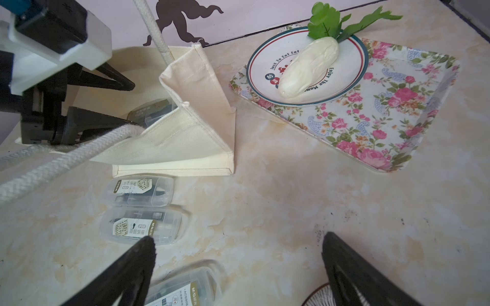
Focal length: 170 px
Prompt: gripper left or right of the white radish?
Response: left

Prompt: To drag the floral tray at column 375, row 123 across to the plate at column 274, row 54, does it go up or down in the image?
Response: up

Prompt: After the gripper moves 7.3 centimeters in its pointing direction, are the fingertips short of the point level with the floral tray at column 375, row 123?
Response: yes

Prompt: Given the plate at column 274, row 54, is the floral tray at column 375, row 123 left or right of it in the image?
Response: right

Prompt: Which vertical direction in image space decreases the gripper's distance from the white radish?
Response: up

